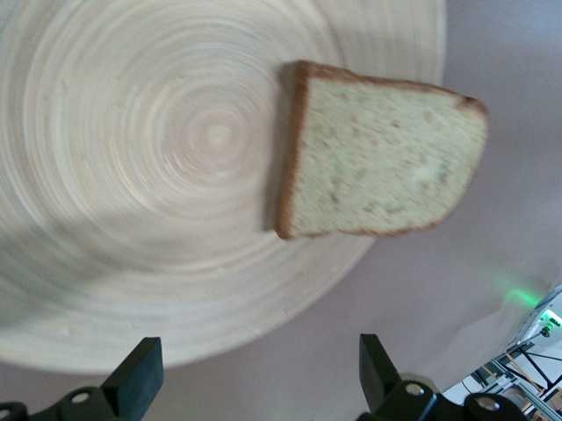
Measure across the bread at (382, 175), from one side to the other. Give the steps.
Real span ≈ 11.1 cm
Opposite edges: (374, 235), (395, 80)
Apparent span = √((395 - 374)² + (235 - 80)²) = 156 px
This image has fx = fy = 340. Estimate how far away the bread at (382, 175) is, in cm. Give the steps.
Depth = focal length × real span / apparent span = 340 × 11.1 / 156 = 24.2 cm
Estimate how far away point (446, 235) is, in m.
0.445
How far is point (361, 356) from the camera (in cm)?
14.5
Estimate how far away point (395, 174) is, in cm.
23.7
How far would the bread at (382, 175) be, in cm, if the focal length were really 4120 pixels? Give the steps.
Depth = focal length × real span / apparent span = 4120 × 11.1 / 156 = 293.2 cm
